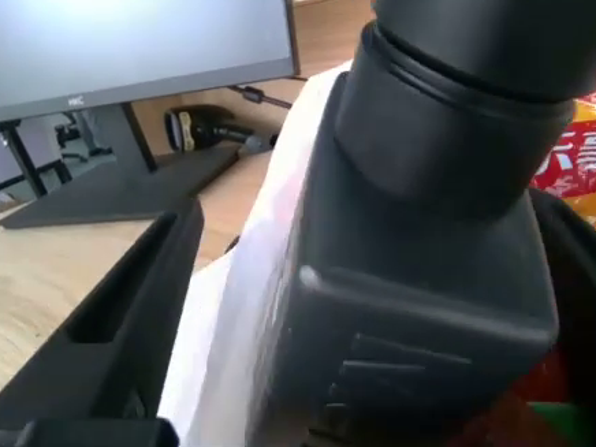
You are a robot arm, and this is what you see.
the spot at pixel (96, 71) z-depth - 0.482 m.
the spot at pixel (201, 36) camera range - 0.431 m.
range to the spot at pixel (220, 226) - 0.401 m.
